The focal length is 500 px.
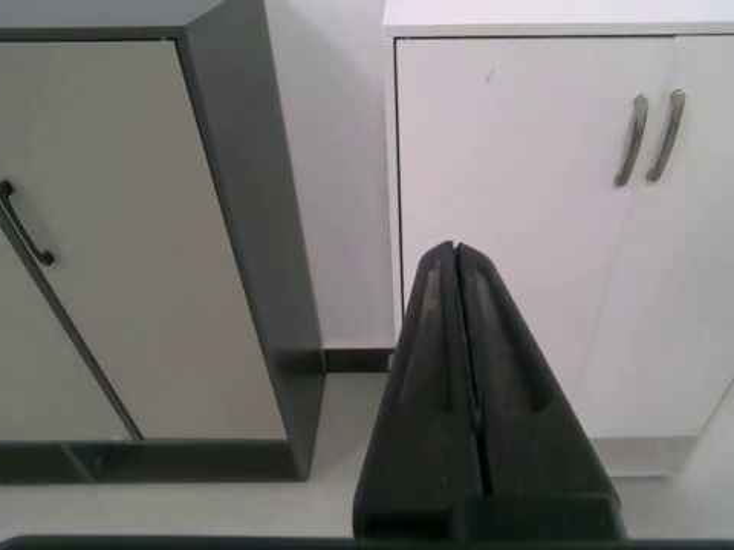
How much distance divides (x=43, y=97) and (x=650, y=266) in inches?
25.64

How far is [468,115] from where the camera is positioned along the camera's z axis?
1.522 feet

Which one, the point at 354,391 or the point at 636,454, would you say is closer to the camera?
the point at 636,454

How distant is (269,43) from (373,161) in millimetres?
222

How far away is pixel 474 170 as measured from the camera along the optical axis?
49.8 centimetres

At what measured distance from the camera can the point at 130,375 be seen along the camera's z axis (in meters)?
0.737

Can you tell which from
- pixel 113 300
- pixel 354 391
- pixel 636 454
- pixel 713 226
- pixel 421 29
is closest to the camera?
pixel 421 29

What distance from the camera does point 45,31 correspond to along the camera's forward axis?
0.455m

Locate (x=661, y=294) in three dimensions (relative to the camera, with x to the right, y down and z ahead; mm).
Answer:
(362, 23, 575)

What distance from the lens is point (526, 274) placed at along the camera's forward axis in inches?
22.54

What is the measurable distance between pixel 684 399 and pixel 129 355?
2.638 ft

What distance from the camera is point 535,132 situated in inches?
18.41

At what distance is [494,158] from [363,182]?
14.28 inches

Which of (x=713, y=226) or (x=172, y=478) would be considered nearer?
(x=713, y=226)

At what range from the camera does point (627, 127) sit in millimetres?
455

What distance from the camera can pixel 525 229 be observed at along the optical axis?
536mm

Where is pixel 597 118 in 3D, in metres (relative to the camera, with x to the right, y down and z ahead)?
(0.219, -0.149, 0.453)

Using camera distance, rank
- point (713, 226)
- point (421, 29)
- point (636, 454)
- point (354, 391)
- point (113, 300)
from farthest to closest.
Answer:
1. point (354, 391)
2. point (636, 454)
3. point (113, 300)
4. point (713, 226)
5. point (421, 29)

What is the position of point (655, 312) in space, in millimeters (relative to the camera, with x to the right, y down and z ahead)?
(366, 47, 594)

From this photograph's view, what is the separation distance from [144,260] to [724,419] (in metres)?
1.050

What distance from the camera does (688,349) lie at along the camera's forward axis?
0.630 metres

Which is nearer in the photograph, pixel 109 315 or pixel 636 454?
pixel 109 315

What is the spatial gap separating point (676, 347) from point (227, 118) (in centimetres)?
63.0
